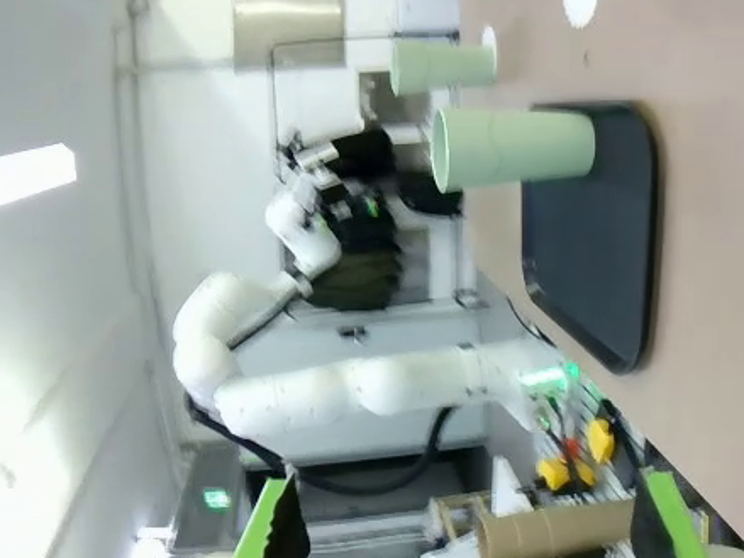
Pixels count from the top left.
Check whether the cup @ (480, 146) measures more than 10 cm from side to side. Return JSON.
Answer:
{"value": false}
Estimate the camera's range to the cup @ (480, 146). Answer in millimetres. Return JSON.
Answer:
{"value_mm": 568}
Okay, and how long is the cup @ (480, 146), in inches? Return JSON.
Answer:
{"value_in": 6.7}
